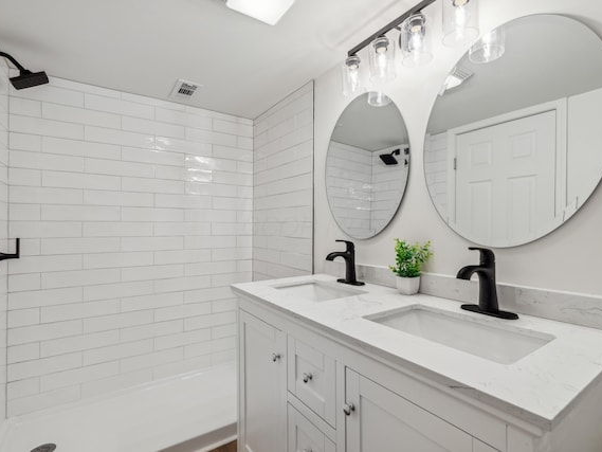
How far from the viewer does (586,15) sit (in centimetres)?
96

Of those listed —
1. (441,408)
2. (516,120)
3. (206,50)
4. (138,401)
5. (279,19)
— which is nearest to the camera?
(441,408)

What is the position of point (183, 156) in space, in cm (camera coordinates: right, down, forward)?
(-94, -56, 260)

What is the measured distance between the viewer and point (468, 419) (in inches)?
24.8

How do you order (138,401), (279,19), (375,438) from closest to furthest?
(375,438), (279,19), (138,401)

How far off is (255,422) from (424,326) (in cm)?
91

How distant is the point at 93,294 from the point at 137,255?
1.22 ft

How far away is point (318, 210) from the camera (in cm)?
210

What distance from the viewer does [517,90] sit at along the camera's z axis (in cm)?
110

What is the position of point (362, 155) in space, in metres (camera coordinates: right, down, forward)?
(0.35, -0.40, 1.79)

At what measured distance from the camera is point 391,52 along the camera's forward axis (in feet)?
4.84

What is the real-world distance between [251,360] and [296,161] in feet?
4.46

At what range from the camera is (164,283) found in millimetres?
2518

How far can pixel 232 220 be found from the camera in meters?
2.82

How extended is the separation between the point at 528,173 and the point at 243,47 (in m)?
1.54

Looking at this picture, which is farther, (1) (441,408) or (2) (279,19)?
(2) (279,19)

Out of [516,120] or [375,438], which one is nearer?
[375,438]

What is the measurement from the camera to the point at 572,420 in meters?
0.64

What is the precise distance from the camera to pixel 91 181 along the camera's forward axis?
89.8 inches

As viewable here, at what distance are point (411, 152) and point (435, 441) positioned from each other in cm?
116

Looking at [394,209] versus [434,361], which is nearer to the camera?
[434,361]

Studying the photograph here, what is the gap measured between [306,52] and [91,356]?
2.44m

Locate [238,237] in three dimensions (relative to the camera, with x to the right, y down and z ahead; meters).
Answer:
(-0.54, 0.10, 2.84)
